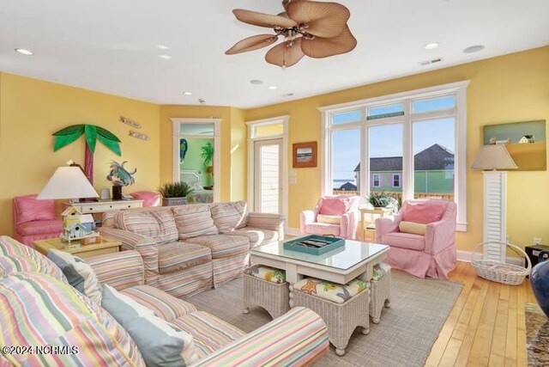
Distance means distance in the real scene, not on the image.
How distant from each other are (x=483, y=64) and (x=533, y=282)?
303 cm

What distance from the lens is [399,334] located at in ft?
6.86

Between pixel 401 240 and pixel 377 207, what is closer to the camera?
pixel 401 240

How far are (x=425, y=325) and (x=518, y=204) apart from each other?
248 centimetres

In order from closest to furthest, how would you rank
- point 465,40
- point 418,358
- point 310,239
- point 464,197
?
point 418,358 < point 310,239 < point 465,40 < point 464,197

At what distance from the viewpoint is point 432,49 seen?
3.50m

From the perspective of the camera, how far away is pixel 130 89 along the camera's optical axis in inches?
200

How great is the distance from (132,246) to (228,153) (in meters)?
4.01

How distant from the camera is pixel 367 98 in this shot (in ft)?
15.9

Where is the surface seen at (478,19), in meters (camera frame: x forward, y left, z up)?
(2.82, -2.05, 1.65)

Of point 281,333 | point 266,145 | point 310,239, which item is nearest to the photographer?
point 281,333

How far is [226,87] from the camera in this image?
4957mm

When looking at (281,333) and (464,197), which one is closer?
(281,333)

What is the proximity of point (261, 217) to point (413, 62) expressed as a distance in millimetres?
3022

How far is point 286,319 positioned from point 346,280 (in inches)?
38.3

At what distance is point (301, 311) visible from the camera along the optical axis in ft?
3.85

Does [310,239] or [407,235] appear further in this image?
[407,235]

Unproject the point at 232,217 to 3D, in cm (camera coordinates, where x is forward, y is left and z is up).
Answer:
(378, 56, -45)

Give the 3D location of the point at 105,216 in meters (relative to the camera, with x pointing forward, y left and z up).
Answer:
(3.01, 1.82, -0.35)

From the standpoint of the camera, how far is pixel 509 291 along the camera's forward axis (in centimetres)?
286

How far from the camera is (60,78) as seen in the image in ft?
14.8

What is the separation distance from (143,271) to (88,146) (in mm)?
3900

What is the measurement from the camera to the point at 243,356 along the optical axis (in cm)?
89
